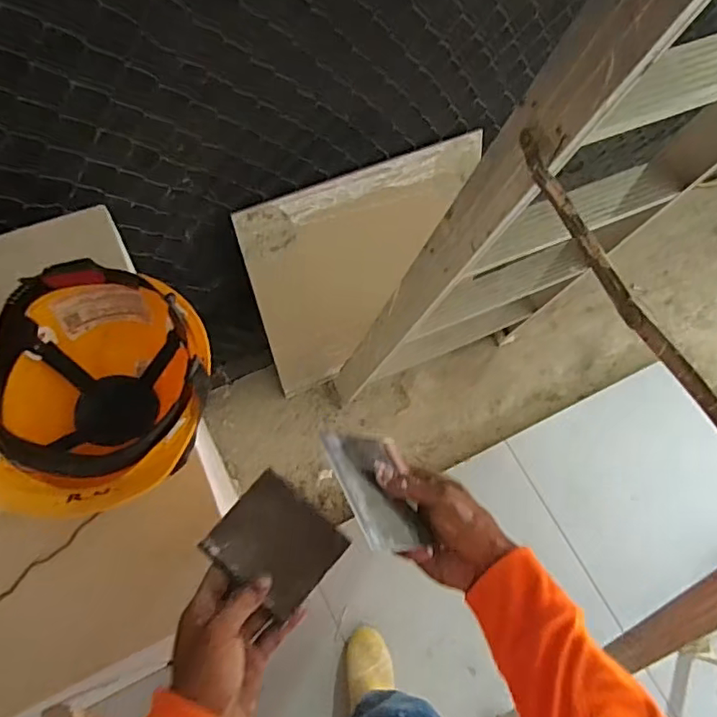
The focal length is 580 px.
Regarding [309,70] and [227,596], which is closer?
[227,596]

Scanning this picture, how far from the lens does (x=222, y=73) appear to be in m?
0.87

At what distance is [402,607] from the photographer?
1366 millimetres

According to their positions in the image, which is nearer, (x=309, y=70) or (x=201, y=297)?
(x=309, y=70)

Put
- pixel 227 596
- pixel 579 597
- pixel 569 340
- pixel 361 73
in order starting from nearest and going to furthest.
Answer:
pixel 227 596 < pixel 361 73 < pixel 579 597 < pixel 569 340

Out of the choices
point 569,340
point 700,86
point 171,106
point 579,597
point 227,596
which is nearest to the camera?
point 227,596

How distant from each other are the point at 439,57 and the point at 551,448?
3.583 ft

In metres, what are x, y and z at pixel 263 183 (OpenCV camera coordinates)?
(-0.190, -0.348, 1.144)

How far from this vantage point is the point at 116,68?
2.583ft

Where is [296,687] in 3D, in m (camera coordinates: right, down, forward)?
(-0.136, 0.721, 1.260)

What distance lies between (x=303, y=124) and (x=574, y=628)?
91.3 centimetres

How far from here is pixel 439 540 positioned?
0.49 m

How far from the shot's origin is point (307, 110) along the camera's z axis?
102.2 cm

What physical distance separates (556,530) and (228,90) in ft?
4.10

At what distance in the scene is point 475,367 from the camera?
165.0cm

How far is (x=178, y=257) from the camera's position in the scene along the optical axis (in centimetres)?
116.6

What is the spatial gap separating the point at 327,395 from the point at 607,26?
122.9 cm

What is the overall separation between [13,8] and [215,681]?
741 mm

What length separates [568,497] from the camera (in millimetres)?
1633

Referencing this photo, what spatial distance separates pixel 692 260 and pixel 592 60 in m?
1.73

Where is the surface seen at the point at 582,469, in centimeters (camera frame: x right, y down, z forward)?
(63.0, 31.0, 161.7)

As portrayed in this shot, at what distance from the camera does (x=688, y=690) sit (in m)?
1.36
